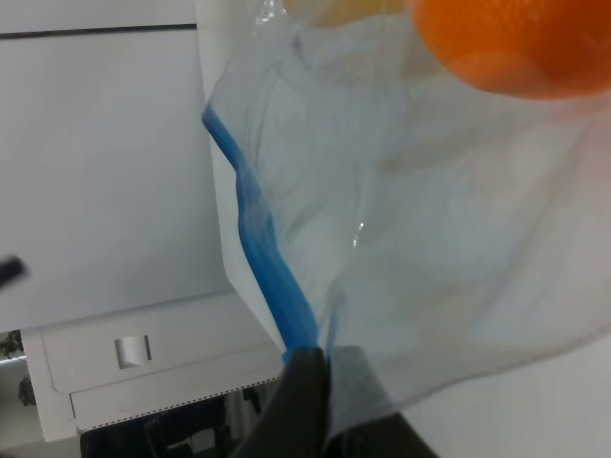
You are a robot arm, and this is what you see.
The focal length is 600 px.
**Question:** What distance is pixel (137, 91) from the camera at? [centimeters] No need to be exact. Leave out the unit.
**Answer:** 72

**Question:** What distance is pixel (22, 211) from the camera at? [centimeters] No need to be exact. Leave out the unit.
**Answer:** 74

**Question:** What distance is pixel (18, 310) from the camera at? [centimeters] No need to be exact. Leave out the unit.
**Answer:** 79

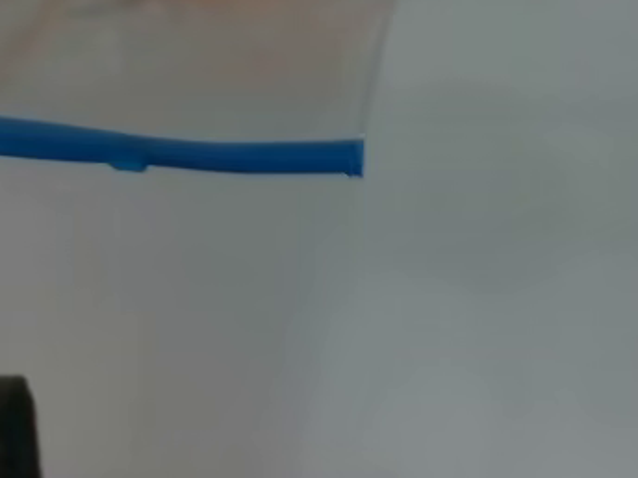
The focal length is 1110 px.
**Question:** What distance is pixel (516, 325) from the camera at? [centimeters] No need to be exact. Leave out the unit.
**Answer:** 36

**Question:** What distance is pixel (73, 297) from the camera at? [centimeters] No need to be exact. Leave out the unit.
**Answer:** 41

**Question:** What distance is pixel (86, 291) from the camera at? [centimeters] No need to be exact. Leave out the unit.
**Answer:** 41

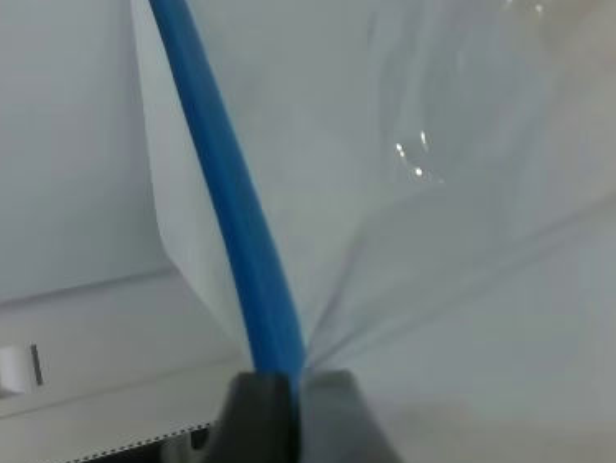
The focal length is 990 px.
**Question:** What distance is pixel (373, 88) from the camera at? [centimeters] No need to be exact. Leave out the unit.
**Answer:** 37

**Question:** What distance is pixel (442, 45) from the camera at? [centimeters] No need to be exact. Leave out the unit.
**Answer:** 32

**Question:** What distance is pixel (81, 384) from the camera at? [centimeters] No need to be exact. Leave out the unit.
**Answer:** 109

